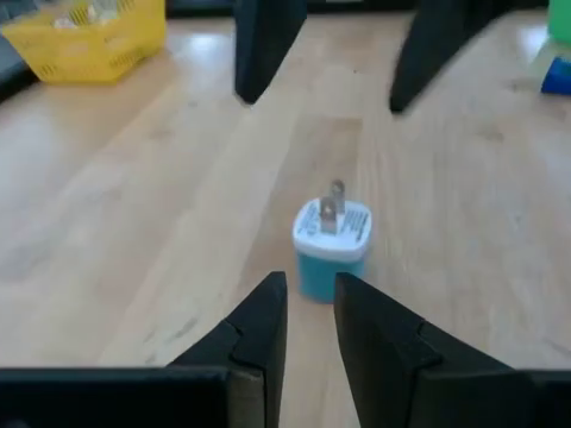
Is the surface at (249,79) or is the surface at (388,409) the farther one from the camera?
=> the surface at (249,79)
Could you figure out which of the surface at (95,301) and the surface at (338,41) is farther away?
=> the surface at (338,41)
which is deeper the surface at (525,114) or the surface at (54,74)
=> the surface at (54,74)
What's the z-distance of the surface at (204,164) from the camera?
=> 26.0 cm
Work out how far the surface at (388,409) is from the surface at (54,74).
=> 44.6 cm
